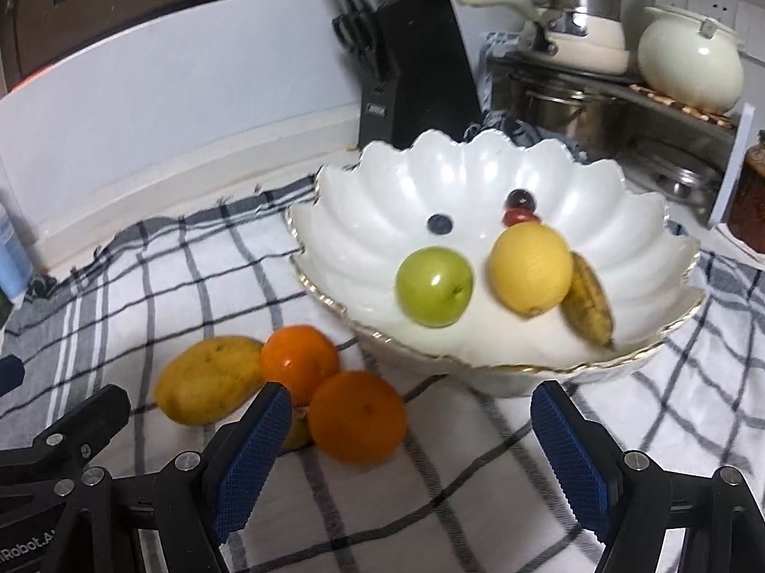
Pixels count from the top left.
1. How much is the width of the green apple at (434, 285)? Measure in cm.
A grasp on the green apple at (434, 285) requires a jaw opening of about 4.6 centimeters.
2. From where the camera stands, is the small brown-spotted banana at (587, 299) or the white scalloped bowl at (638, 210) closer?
Between the small brown-spotted banana at (587, 299) and the white scalloped bowl at (638, 210), the one more in the foreground is the small brown-spotted banana.
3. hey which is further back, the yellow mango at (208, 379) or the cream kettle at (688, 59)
Seen from the camera, of the yellow mango at (208, 379) and the cream kettle at (688, 59) the further one is the cream kettle.
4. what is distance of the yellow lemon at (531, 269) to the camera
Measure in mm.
The estimated depth of the yellow lemon at (531, 269) from the camera is 211 millimeters.
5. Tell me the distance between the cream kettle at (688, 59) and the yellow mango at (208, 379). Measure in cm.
Taking depth into account, the cream kettle at (688, 59) and the yellow mango at (208, 379) are 56.4 centimeters apart.
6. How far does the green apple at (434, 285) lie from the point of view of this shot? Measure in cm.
Relative to the camera, the green apple at (434, 285) sits at a depth of 20.9 centimeters.
